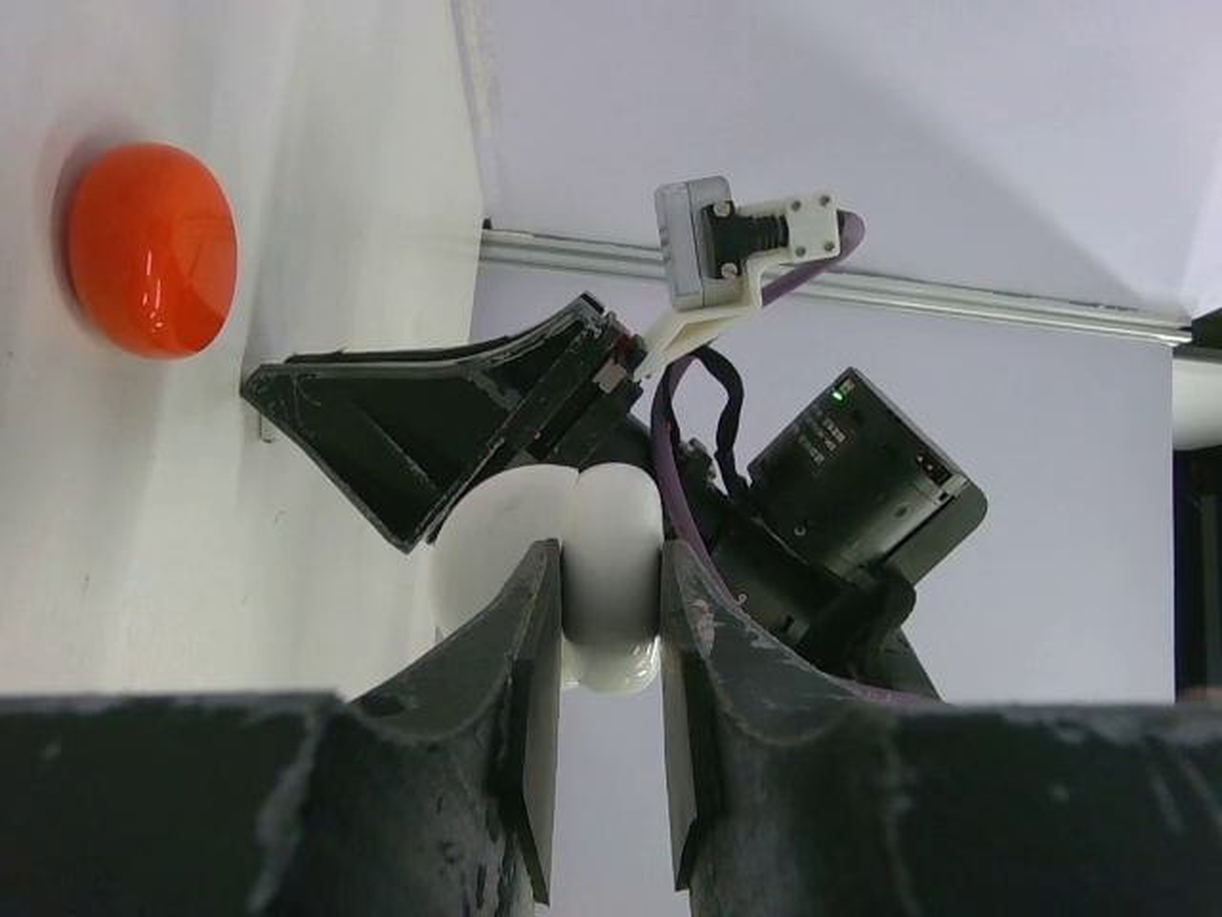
**Question:** Please check if the red disc at <151, 251>'s width goes beyond 8 centimetres. Format: JSON
**Answer:** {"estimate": false}

**Question:** What is the true 3D distance from the white rounded charging case at <501, 554> to the red disc at <151, 251> in centimetres? Format: JSON
**Answer:** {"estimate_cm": 10}

